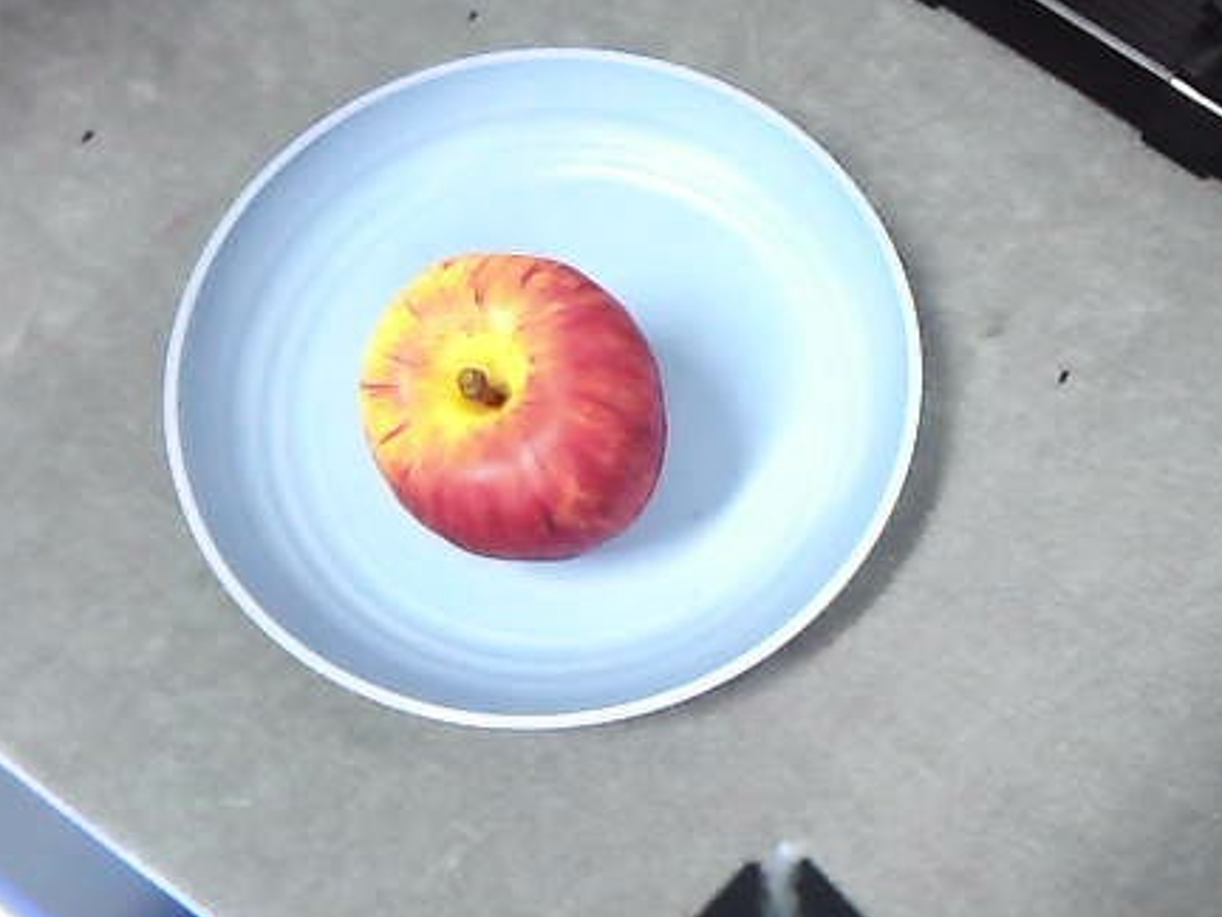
depth at the blue plate - 37.5 centimetres
the red apple camera range - 28.9 centimetres
width of the red apple - 6.9 centimetres
3D dist the blue plate near (762, 284) to the red apple near (519, 406) - 11.5 centimetres
